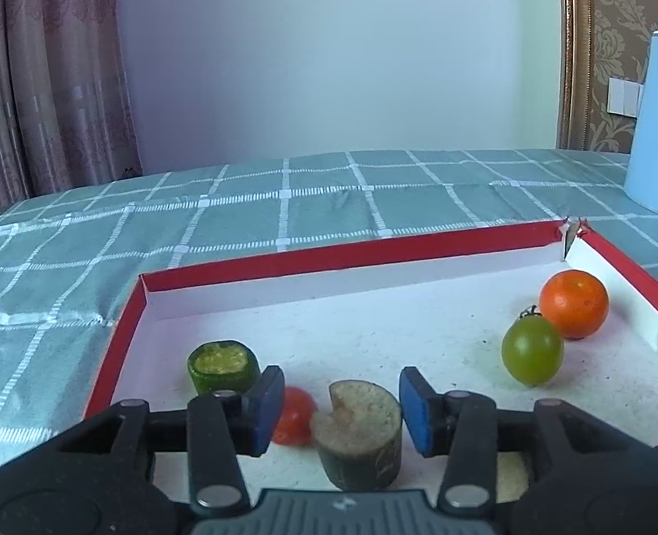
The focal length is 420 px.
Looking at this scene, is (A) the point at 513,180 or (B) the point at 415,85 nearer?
(A) the point at 513,180

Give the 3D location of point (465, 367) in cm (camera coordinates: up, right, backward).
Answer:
(-5.3, 7.3, -21.4)

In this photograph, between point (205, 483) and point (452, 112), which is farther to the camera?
point (452, 112)

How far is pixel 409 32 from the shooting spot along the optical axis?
93.5cm

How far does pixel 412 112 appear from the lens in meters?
1.037

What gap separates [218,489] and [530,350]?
6.70 inches

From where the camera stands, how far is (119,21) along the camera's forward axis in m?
1.015

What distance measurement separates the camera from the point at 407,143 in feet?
3.533

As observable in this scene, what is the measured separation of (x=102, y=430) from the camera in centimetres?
8.2

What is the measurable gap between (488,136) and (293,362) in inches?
39.05

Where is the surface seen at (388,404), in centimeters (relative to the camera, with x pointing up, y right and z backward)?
(-4.9, 2.1, -14.5)

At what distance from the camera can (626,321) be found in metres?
0.229

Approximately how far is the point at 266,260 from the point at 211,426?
7.42 inches

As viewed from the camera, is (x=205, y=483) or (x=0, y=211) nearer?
(x=205, y=483)

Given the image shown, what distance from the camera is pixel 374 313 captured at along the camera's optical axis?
259mm

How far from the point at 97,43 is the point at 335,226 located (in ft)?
3.688

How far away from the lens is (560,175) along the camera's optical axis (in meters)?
0.507
